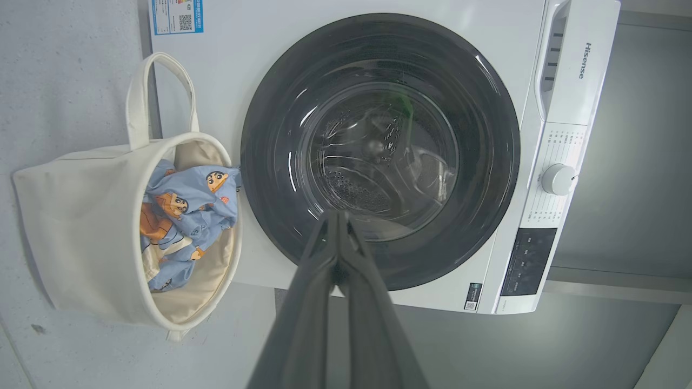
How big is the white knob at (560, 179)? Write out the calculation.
Real span ≈ 6.5 cm
Opposite edges: (543, 175), (576, 184)
Span in pixels = √((576 − 543)² + (184 − 175)²) = 34 px
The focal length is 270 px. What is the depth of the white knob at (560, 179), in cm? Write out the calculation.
Distance = focal length × real span / span in pixels = 270 × 6.5 / 34 = 51.6 cm
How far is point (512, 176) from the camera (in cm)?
50.9
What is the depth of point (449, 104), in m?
0.503
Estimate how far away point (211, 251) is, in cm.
58.9
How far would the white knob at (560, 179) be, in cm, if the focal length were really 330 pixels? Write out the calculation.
Distance = focal length × real span / span in pixels = 330 × 6.5 / 34 = 63.1 cm
